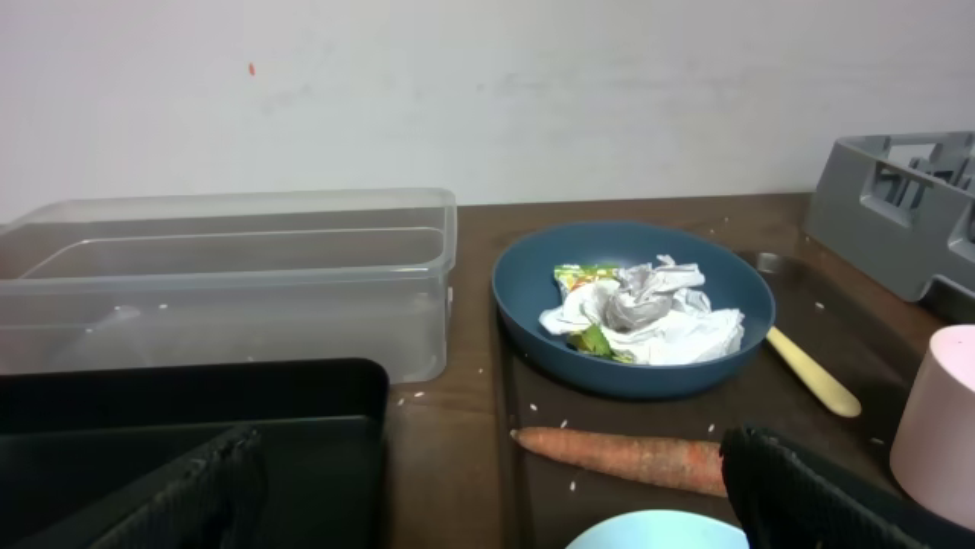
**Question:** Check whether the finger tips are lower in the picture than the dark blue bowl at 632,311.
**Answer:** Yes.

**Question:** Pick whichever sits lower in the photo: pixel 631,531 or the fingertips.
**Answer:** Pixel 631,531.

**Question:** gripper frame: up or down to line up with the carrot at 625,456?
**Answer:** Down.

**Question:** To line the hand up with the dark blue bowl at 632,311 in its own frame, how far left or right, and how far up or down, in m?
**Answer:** Right: 0.097 m; down: 0.099 m.

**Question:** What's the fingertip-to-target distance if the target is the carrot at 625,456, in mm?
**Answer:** Approx. 197 mm.

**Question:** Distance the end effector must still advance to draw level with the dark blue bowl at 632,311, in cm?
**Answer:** Approx. 22.3 cm.

